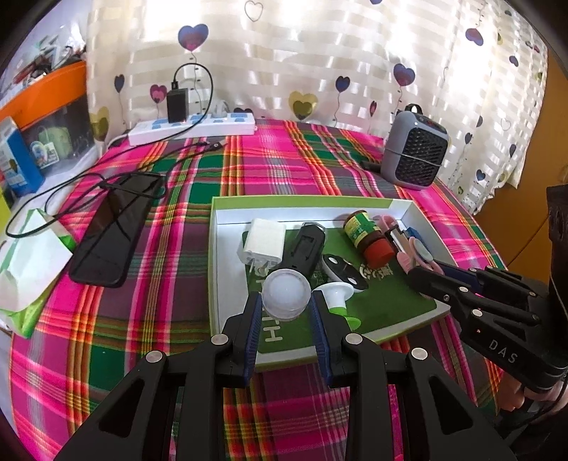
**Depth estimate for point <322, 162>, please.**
The camera is 34.2cm from point <322, 162>.

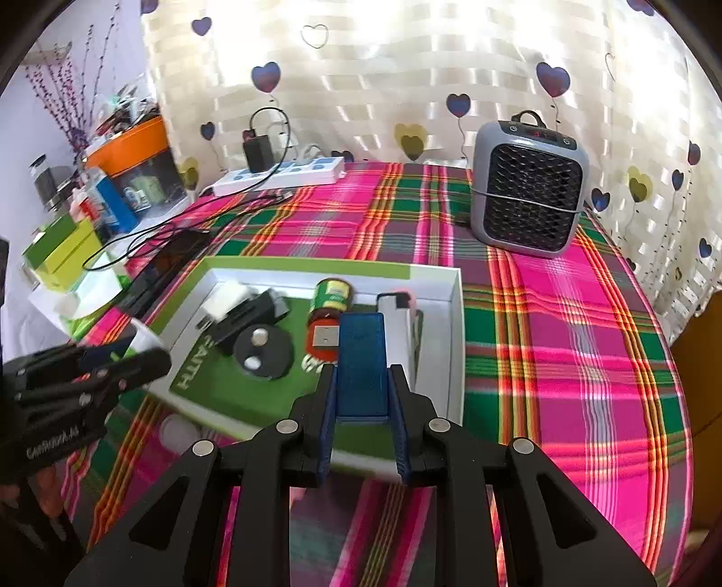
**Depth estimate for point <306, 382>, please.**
The camera is 18.2cm from point <306, 382>.

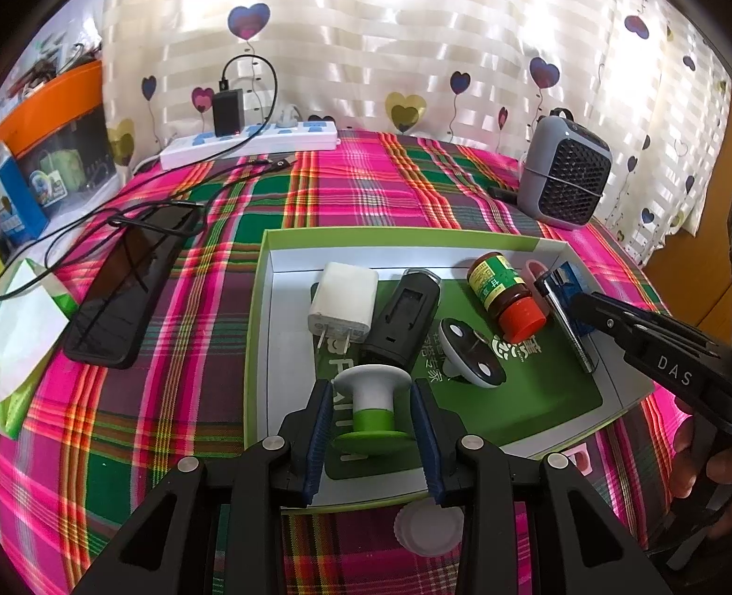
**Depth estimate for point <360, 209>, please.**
The camera is 24.8cm from point <360, 209>.

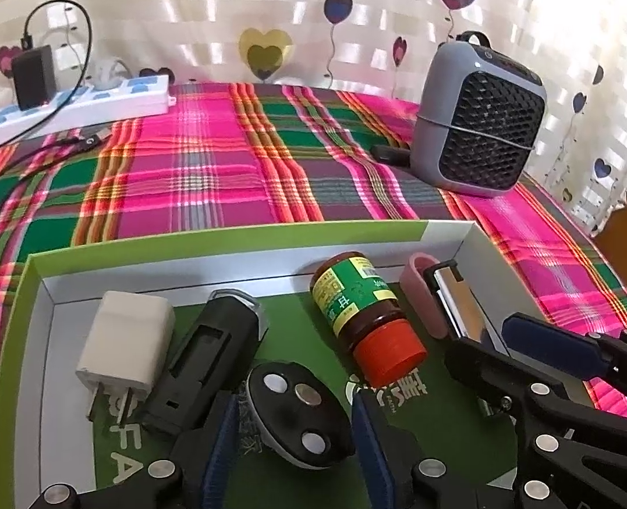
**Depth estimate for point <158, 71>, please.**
The camera is 38.2cm from point <158, 71>.

